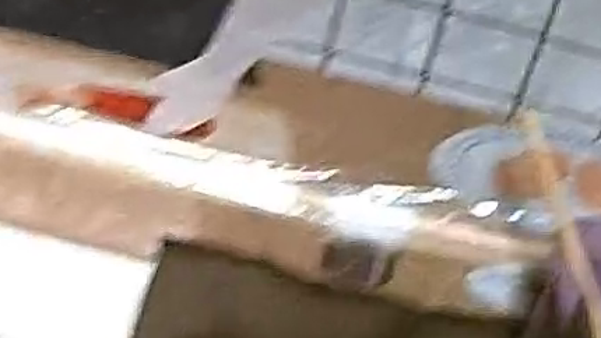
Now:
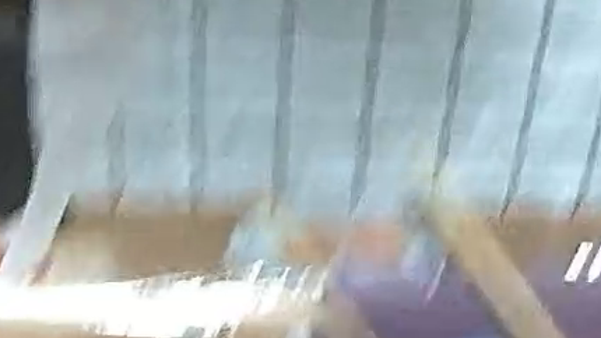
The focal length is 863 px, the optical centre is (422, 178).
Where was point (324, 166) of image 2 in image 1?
[574, 91]
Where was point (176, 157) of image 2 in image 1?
[409, 38]
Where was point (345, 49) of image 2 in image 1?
out of view
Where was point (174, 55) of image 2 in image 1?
out of view
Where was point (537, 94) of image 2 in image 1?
out of view
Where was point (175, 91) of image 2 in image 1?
out of view
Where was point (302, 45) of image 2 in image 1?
out of view
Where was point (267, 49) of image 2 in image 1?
out of view
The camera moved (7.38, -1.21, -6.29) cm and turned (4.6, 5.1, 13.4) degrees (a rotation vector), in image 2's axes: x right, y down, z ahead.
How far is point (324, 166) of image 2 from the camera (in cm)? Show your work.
In image 1: (574, 91)
Lens distortion: small
Corrected for the turn = (574, 91) rotated by (-4.6, -5.1, -13.4) degrees = (480, 137)
Shift in x = 480 - 324 = 156 px
Pixels from centre = 480 - 422 = 58 px
Depth = (focal length * move right - pixels from centre * move ahead) / shift = (863 * 7.38 - 58 * (-6.29)) / 156 = (6368.94 - (-364.82)) / 156 = 6733.76 / 156 = 43.2 cm
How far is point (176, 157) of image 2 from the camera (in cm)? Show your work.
In image 1: (409, 38)
Lens distortion: too large to triangulate
Estimated depth: about 41.2 cm
